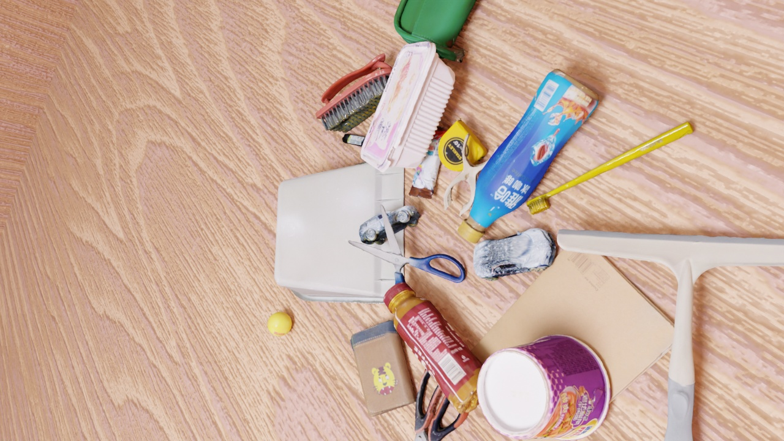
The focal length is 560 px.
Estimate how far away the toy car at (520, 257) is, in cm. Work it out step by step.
Opposite edges: (473, 265), (555, 244)
Real size across the line of sight ≈ 9.9 cm
Size in pixels = √((555 - 473)² + (265 - 244)²) = 85 px
Depth = focal length × real size / size in pixels = 560 × 9.9 / 85 = 65.2 cm
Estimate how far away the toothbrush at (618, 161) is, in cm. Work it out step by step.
Opposite edges: (529, 209), (693, 126)
Real size across the line of sight ≈ 19.8 cm
Size in pixels = √((693 - 529)² + (209 - 126)²) = 184 px
Depth = focal length × real size / size in pixels = 560 × 19.8 / 184 = 60.3 cm
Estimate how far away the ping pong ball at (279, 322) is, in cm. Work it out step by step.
Opposite edges: (267, 323), (292, 323)
Real size across the line of sight ≈ 4.3 cm
Size in pixels = 292 - 267 = 25 px
Depth = focal length × real size / size in pixels = 560 × 4.3 / 25 = 96.3 cm
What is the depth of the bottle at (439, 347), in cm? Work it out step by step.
Opposite edges: (391, 287), (477, 402)
Real size across the line of sight ≈ 17.6 cm
Size in pixels = √((477 - 391)² + (402 - 287)²) = 144 px
Depth = focal length × real size / size in pixels = 560 × 17.6 / 144 = 68.4 cm
